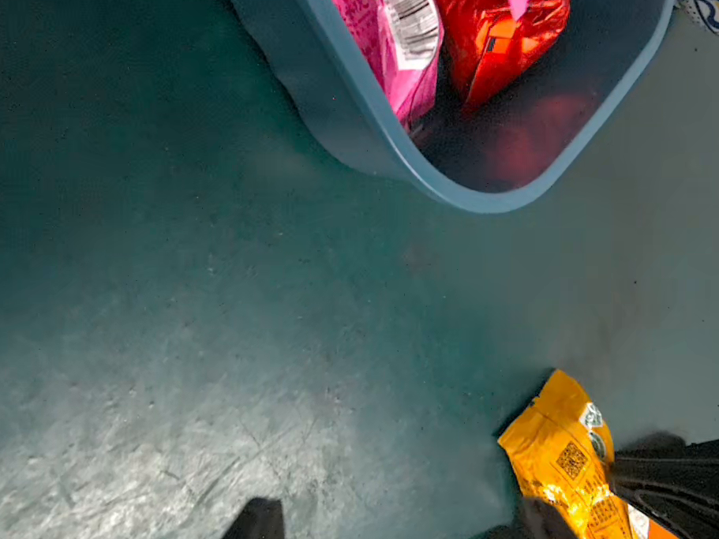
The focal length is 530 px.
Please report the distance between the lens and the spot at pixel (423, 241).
21.8 centimetres
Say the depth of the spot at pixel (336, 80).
13.8 centimetres
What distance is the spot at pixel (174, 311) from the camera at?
16.8 centimetres
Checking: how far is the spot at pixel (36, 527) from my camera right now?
15.7 centimetres
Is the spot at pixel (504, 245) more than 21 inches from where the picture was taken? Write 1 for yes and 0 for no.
0
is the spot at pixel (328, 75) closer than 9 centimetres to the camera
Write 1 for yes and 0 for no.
0
